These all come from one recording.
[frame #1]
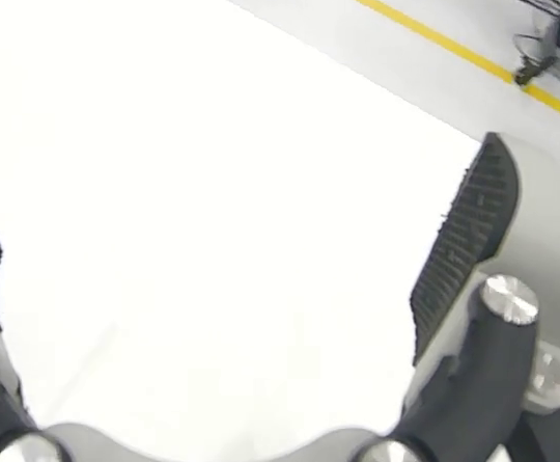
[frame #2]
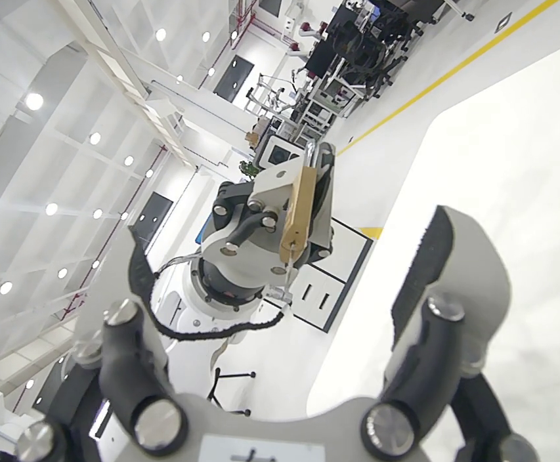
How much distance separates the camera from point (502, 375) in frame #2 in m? The camera is 0.268 meters from point (502, 375) in frame #2.
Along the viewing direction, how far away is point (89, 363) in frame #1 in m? Roughly 0.262 meters.
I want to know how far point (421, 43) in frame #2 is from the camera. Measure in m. The camera is 3.577 meters from point (421, 43) in frame #2.
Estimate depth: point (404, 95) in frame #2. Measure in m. 3.283 meters, roughly.
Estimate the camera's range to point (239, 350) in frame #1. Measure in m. Close to 0.299 meters.
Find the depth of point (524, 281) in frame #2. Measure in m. I'd estimate 0.287 meters.
